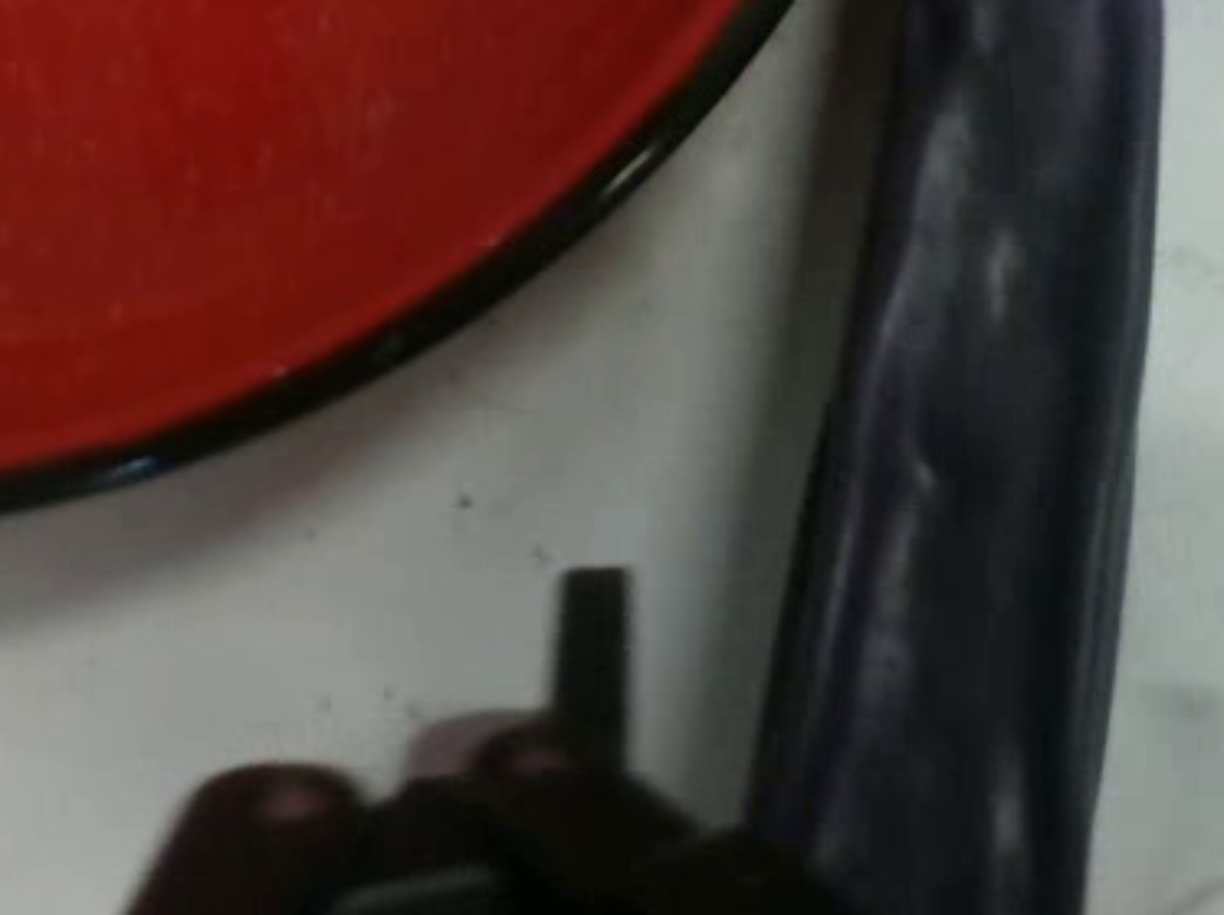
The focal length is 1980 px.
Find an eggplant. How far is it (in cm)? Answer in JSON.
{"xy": [995, 464], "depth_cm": 20.5}
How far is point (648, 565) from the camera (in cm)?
22.9
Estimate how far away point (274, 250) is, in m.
0.24
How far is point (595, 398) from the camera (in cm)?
23.4
